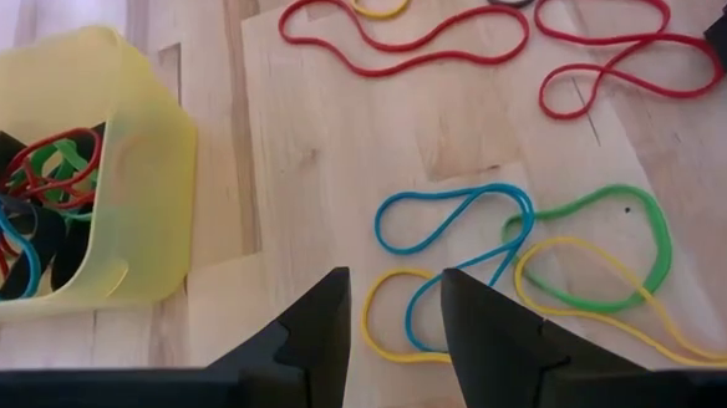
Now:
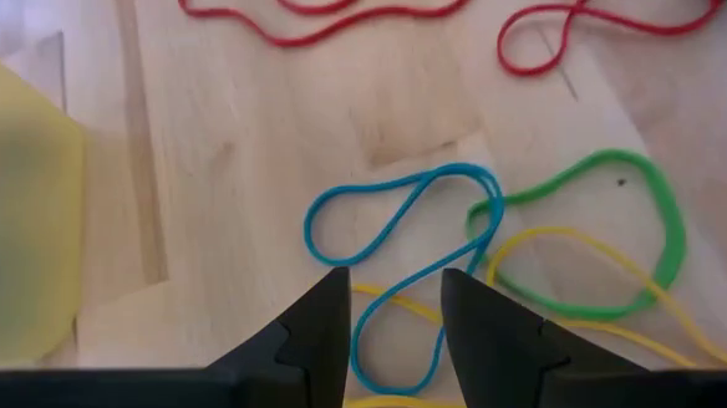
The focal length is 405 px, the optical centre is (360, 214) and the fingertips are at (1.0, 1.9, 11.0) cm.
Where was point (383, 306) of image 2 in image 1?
[433, 287]
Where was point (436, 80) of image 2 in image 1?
[487, 115]
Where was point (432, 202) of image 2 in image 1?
[478, 211]
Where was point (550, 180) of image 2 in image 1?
[572, 203]
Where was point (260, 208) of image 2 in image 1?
[339, 203]
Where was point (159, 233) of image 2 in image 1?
[256, 214]
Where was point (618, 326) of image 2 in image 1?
[613, 318]
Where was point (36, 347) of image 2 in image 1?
[156, 293]
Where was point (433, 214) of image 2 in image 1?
[478, 221]
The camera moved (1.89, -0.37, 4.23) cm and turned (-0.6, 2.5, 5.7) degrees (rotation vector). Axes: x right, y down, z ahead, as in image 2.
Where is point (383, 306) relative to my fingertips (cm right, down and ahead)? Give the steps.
Same point in image 1: (433, 287)
Lens distortion: small
Corrected for the turn = (433, 287) rotated by (0.6, -2.5, -5.7) degrees = (421, 275)
Parallax in x = 421 - 383 = 38 px
Pixels from centre = 421 - 360 = 61 px
Depth = (focal length * move right - pixels from centre * move ahead) / parallax = (405 * 1.89 - 61 * 4.23) / 38 = (765.45 - 258.03) / 38 = 507.42 / 38 = 13.4 cm
Right of the camera = (x - centre x) * depth / focal length = (383 - 360) * 13.4 / 405 = 0.8 cm
Down from the camera = (y - centre y) * depth / focal length = (306 - 214) * 13.4 / 405 = 3.0 cm
From the fingertips = (right, down, depth) - fingertips = (0.8, 3.0, 13.4) - (1.0, 1.9, 11.0) = (-0.2, 1.1, 2.4) cm
Would the fingertips close on that exact spot? no
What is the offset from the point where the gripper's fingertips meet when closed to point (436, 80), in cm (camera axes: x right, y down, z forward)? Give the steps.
Same point in image 1: (487, 115)
Lens distortion: small
Corrected for the turn = (487, 115) rotated by (0.6, -2.5, -5.7) degrees = (458, 101)
Parallax in x = 458 - 436 = 22 px
Pixels from centre = 458 - 360 = 98 px
Depth = (focal length * move right - pixels from centre * move ahead) / parallax = (405 * 1.89 - 98 * 4.23) / 22 = (765.45 - 414.54) / 22 = 350.91 / 22 = 16.0 cm
Right of the camera = (x - centre x) * depth / focal length = (436 - 360) * 16.0 / 405 = 3.0 cm
Down from the camera = (y - centre y) * depth / focal length = (80 - 214) * 16.0 / 405 = -5.3 cm
From the fingertips = (right, down, depth) - fingertips = (3.0, -5.3, 16.0) - (1.0, 1.9, 11.0) = (2.0, -7.2, 5.0) cm
Would the fingertips close on that exact spot? no
